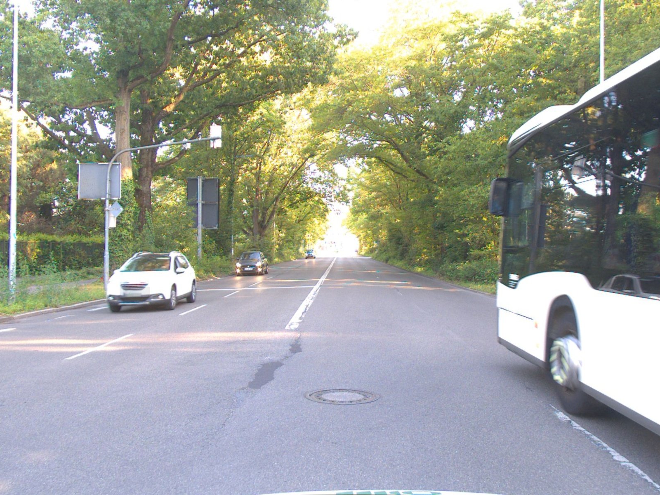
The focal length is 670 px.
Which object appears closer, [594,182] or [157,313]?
[594,182]

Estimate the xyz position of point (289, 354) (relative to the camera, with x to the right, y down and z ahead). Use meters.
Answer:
(-0.57, 1.46, 9.57)

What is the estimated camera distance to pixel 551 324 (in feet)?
22.1

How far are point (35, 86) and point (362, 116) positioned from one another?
2505 centimetres

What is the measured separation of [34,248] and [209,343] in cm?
2771

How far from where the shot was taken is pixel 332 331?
1226 centimetres

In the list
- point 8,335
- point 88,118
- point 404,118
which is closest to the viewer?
point 8,335

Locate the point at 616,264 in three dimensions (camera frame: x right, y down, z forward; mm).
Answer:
(2508, 141, 5746)

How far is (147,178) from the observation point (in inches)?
1250

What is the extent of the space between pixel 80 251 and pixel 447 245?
22318 mm

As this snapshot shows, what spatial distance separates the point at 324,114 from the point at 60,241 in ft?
57.0

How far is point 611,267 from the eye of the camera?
5.77 m

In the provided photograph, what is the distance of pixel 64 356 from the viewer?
1016cm

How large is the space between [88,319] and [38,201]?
119 feet

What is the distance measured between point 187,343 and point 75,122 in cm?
2331

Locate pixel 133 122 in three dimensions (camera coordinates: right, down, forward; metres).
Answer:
(-9.35, -5.68, 31.98)

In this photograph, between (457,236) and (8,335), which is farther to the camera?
(457,236)

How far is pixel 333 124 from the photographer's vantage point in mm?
44374

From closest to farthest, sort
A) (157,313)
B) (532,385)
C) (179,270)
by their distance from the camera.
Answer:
(532,385), (157,313), (179,270)

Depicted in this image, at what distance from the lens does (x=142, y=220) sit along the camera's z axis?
31.5 metres

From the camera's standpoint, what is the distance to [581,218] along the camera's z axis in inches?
240

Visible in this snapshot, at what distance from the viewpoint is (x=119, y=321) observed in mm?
15499

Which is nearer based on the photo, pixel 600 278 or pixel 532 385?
pixel 600 278
